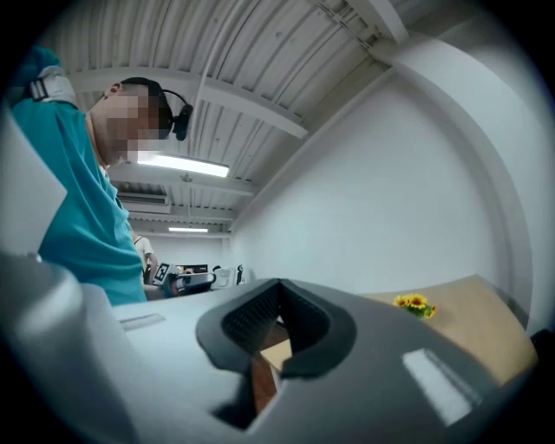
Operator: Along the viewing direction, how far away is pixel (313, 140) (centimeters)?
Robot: 150.5 cm
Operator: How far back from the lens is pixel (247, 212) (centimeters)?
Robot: 326.4 cm
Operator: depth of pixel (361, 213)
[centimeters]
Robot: 108.4 cm
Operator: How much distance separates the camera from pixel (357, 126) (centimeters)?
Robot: 105.8 cm
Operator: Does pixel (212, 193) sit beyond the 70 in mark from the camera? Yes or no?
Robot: Yes
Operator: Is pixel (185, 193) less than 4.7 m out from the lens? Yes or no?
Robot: Yes
